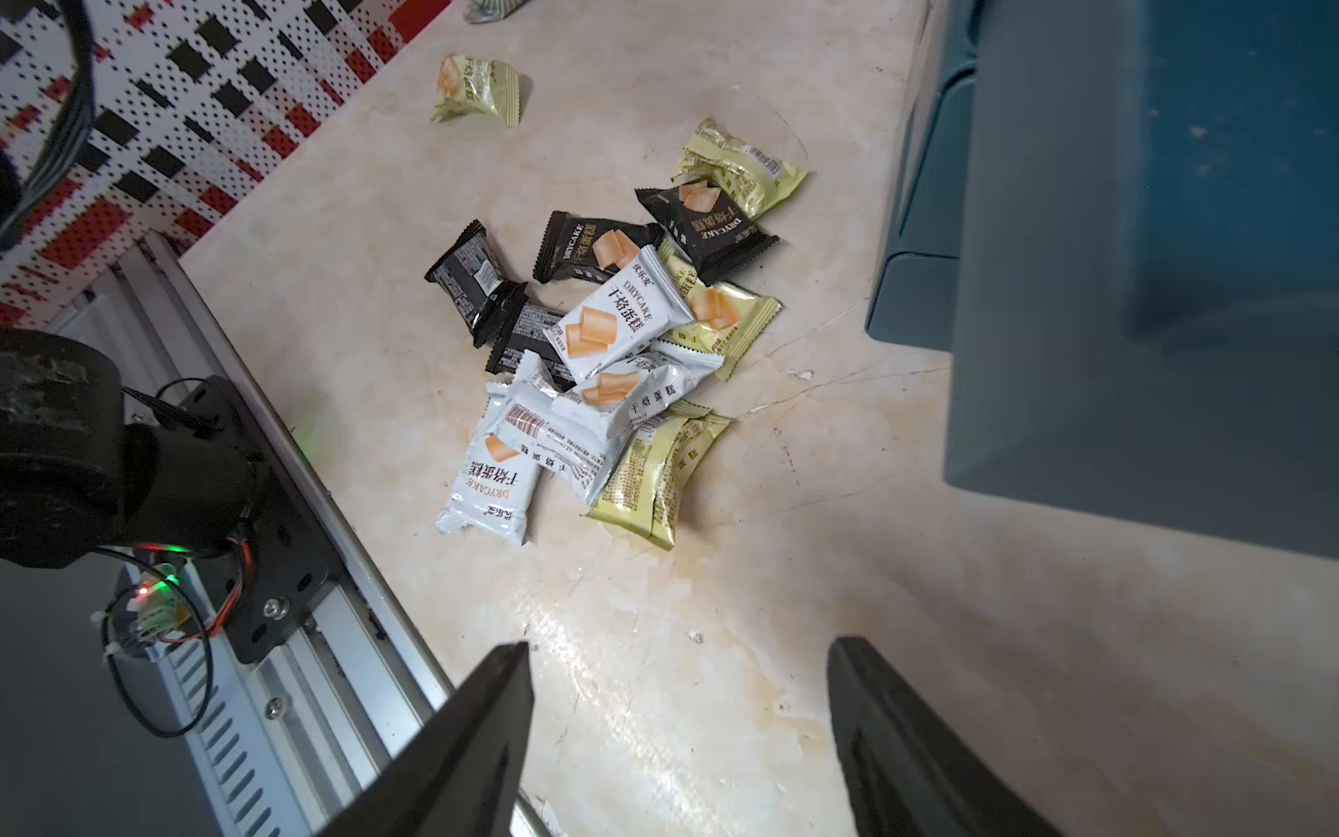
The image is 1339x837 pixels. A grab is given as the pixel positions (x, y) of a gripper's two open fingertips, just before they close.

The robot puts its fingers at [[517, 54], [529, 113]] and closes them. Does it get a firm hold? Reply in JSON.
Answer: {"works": false, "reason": "slips"}

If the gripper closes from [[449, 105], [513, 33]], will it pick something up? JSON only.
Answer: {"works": false, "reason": "slips"}

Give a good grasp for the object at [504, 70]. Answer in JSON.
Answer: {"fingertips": [[462, 133], [526, 56]]}

